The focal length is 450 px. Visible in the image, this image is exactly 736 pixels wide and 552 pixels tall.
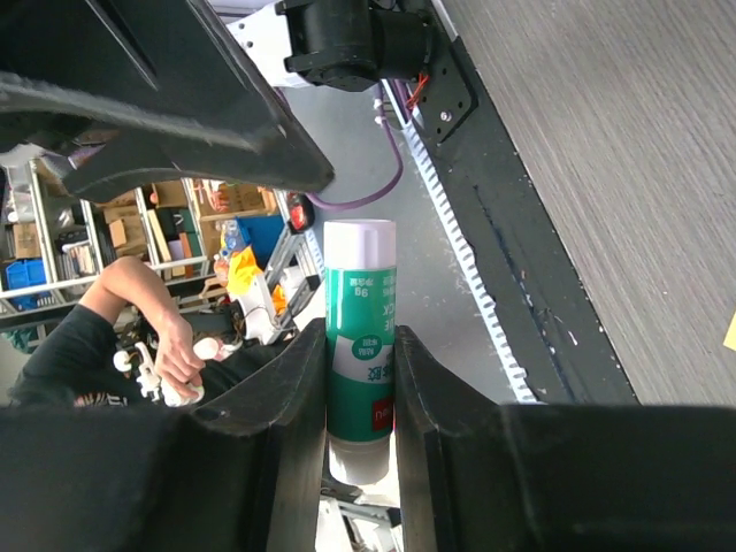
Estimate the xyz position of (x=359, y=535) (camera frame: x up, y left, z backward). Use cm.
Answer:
(-53.8, 2.2, -92.5)

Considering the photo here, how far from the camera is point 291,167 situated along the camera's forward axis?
179mm

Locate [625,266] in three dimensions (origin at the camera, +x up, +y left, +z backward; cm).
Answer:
(0.7, -18.9, -33.1)

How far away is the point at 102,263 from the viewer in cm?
338.0

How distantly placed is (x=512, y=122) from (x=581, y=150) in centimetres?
7.3

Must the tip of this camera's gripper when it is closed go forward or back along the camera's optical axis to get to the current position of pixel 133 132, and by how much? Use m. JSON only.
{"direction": "forward", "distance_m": 0.042}

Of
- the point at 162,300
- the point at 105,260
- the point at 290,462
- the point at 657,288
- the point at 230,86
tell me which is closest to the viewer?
the point at 290,462

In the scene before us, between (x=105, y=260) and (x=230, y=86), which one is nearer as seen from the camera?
(x=230, y=86)

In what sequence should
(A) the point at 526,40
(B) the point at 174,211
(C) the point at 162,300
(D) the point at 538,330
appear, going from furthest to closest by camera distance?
(B) the point at 174,211, (C) the point at 162,300, (D) the point at 538,330, (A) the point at 526,40

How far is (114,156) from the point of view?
0.194 m

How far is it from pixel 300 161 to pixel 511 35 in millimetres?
289

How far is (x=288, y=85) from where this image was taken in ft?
1.361

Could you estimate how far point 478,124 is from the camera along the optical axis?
0.425 m

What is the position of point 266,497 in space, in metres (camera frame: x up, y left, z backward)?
(-0.030, 0.014, -0.060)

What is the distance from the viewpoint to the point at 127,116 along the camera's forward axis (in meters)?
0.123

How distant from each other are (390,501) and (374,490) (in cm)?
5.4

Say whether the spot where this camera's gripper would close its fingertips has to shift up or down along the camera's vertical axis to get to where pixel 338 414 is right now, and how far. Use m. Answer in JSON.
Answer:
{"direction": "down", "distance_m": 0.020}

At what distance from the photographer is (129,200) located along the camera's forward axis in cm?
363.1

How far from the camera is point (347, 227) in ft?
0.368

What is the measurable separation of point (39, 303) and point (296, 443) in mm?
3977

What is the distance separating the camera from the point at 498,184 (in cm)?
42.0

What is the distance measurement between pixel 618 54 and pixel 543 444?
0.354m

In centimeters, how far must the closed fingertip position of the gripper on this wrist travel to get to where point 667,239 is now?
25.8

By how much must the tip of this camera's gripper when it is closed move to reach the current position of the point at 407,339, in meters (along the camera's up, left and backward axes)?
(0.001, -0.013, 0.029)

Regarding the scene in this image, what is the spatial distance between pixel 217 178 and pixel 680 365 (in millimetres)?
323

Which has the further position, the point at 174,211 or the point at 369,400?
the point at 174,211

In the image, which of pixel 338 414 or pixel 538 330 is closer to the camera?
pixel 338 414
